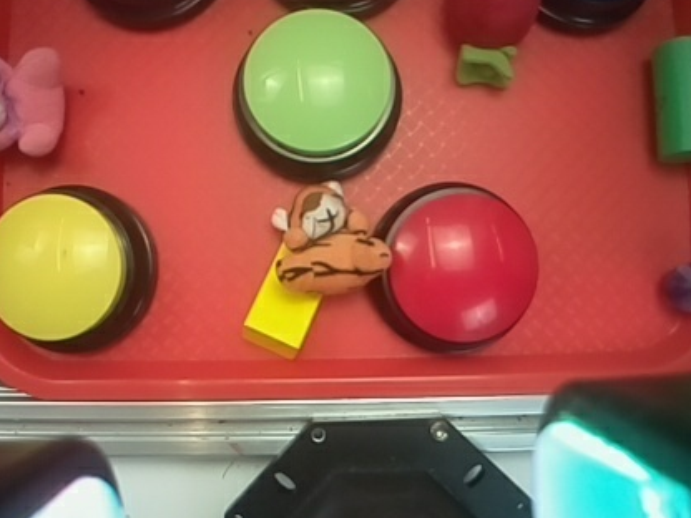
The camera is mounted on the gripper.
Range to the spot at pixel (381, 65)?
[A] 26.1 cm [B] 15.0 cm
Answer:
A
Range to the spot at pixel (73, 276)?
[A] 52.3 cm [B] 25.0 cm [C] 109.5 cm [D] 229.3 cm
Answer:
B
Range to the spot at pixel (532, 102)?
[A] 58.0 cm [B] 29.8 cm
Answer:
B
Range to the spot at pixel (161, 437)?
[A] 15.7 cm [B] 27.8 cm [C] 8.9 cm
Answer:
B
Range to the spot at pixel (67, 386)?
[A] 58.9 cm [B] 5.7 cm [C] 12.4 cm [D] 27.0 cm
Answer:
D
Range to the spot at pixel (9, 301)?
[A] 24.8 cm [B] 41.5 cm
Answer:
A
